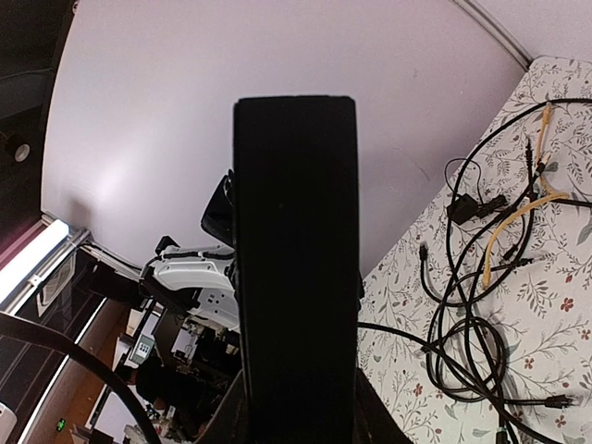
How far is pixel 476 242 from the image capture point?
450mm

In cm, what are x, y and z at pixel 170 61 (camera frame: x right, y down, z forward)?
(-26.1, -32.7, 55.8)

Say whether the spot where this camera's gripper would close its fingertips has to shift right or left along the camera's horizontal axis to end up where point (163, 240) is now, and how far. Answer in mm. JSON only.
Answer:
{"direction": "left", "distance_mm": 233}

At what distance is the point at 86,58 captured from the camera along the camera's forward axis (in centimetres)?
54.7

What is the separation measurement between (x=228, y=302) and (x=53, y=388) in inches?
158.39

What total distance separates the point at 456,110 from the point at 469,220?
9.89 inches

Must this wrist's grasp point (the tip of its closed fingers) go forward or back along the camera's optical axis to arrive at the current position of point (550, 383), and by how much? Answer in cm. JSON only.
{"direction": "forward", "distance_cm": 13.3}

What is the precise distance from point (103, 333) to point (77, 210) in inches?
169.68

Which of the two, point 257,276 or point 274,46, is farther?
point 274,46

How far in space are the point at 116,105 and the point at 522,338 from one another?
85.3 centimetres

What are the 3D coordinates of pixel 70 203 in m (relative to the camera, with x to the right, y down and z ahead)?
(-0.661, -0.048, 0.755)

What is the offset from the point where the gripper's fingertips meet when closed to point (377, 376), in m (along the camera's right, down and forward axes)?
(0.143, 0.228, 0.413)

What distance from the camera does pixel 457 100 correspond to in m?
0.57

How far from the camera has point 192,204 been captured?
2.403 feet

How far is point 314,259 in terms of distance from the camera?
6.5 cm

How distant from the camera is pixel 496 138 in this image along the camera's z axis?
50.5 cm

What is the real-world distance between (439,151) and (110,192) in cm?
80.9

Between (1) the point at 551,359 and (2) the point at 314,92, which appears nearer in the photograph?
(1) the point at 551,359

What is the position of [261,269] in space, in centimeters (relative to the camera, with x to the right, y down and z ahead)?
(-0.8, 1.0, 6.5)

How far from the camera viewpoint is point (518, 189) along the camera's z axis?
1.335 ft

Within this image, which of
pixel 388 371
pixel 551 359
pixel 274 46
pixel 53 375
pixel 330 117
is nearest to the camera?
pixel 330 117

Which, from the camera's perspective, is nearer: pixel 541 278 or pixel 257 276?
pixel 257 276

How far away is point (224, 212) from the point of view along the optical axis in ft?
0.98

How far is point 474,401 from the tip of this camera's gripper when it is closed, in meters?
0.35

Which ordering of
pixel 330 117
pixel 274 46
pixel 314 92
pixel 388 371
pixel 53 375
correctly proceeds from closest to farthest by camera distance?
1. pixel 330 117
2. pixel 388 371
3. pixel 274 46
4. pixel 314 92
5. pixel 53 375

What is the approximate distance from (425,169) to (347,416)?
0.66 metres

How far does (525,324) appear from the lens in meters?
0.30
